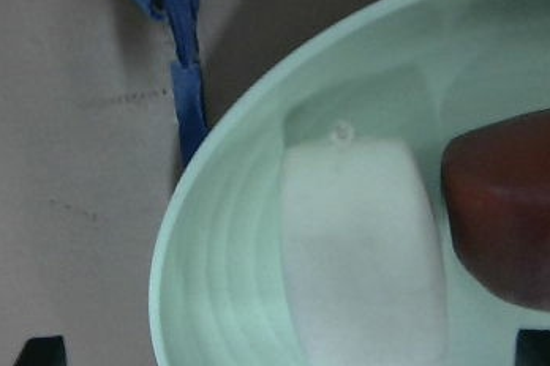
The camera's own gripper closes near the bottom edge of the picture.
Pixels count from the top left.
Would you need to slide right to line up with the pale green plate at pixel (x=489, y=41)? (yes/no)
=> yes
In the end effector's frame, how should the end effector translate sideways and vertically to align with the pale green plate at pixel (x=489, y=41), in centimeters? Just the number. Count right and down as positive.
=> (5.0, -6.8)
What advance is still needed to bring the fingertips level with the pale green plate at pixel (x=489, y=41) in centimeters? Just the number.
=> 2.1
